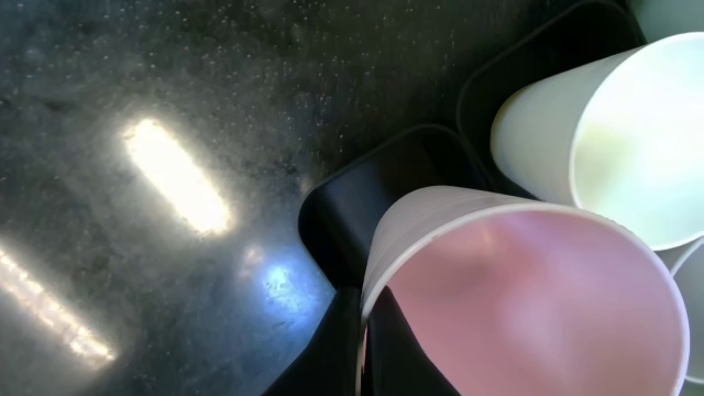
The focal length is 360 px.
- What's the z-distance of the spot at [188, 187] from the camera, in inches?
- roughly 7.8 in
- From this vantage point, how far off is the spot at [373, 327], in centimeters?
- roughly 7.8 cm
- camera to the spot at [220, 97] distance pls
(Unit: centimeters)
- roughly 19.2 cm
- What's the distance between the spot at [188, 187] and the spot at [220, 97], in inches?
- roughly 2.1 in
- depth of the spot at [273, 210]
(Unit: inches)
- roughly 8.1 in
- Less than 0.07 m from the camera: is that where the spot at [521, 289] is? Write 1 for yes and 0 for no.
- 0
